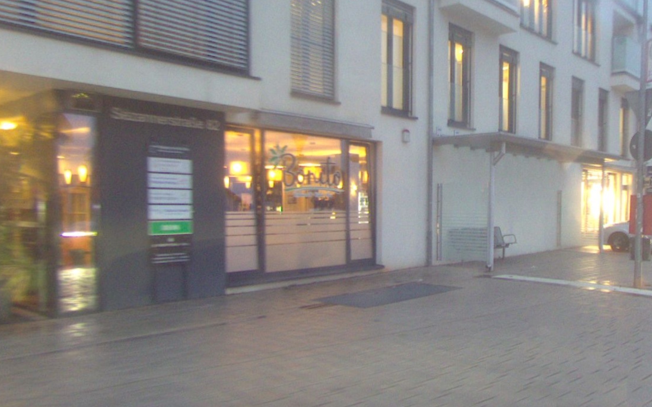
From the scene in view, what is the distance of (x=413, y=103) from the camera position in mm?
13417

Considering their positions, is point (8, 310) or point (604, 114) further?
point (604, 114)

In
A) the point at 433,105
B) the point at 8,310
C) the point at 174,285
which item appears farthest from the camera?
the point at 433,105

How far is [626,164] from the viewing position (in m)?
23.1

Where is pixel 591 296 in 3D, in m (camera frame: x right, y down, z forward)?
(4.27, 1.44, 9.03)

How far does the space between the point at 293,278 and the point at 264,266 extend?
0.62 meters

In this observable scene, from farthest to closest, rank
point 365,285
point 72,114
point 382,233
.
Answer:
1. point 382,233
2. point 365,285
3. point 72,114

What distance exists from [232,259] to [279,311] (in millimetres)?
2211

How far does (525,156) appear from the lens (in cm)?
1713

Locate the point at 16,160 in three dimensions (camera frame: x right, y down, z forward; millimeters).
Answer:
(-3842, -504, 7937)

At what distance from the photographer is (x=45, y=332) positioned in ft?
23.5

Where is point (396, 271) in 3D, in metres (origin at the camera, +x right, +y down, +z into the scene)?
(1.54, 1.42, 12.61)

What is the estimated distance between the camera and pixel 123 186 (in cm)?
872

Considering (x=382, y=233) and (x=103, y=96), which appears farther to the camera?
(x=382, y=233)

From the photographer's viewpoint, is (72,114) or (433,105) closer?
(72,114)

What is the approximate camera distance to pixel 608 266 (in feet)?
43.9

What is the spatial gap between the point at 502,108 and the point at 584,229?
6579 millimetres

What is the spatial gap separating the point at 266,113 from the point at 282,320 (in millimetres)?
3942

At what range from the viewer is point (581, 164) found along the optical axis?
20.0m

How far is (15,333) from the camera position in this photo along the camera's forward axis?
707 centimetres

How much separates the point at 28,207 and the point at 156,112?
2.44 m

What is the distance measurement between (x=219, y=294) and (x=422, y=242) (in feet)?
18.3

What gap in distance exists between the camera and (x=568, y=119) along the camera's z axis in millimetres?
19172
